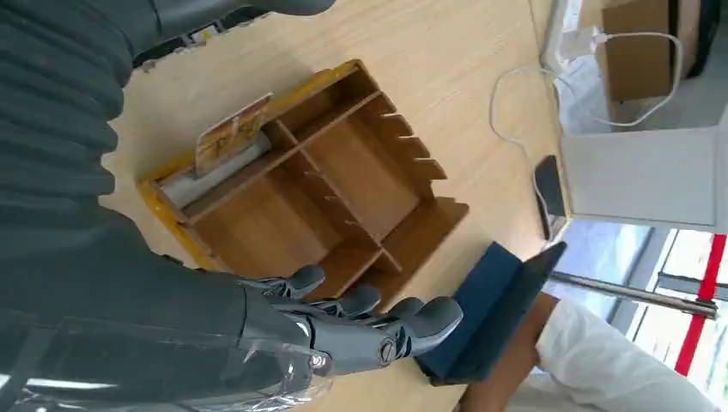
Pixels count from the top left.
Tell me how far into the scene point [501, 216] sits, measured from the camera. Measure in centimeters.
67.0 cm
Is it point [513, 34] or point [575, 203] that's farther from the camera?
point [575, 203]
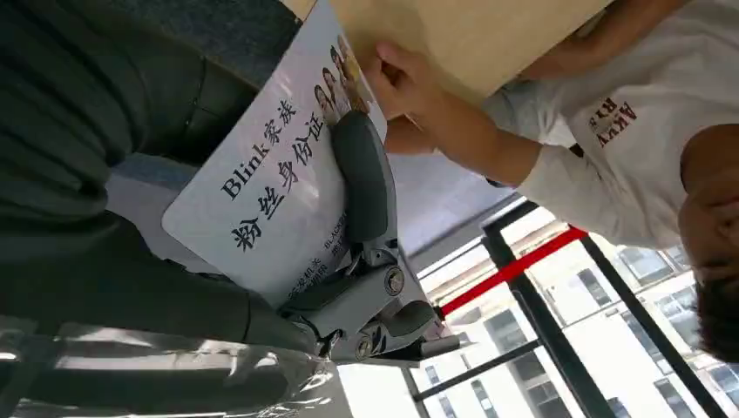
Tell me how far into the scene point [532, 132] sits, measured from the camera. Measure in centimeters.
81.3 cm
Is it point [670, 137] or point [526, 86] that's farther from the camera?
point [526, 86]
